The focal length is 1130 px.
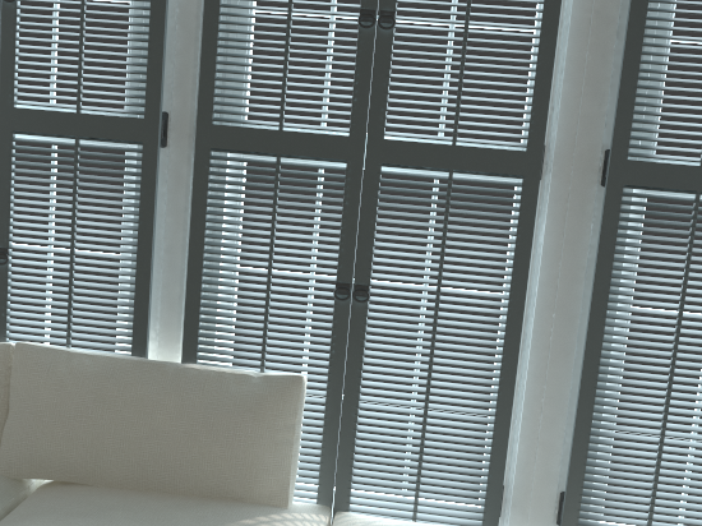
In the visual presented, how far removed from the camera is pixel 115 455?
2.82 m

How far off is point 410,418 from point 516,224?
1.84 feet

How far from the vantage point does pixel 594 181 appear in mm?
2831

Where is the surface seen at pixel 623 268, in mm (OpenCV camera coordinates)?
(664, 16, 2801)

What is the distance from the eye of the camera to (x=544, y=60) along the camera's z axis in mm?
2753

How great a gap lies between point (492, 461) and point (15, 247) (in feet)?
4.46

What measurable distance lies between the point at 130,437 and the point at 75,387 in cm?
20

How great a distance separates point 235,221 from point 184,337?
33 cm

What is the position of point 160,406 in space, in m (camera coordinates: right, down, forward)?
(-0.48, 0.36, 2.83)

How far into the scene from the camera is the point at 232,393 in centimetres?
285

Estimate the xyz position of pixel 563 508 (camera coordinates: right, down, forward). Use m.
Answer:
(0.54, 0.63, 2.89)

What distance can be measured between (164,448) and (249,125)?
851mm

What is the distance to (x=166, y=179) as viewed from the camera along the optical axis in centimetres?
295

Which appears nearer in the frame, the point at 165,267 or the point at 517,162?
the point at 517,162

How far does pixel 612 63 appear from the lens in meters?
2.79

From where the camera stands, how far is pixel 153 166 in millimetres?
2882

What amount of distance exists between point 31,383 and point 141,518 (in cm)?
50

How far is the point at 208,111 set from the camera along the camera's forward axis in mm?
2851

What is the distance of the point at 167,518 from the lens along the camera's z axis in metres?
2.66
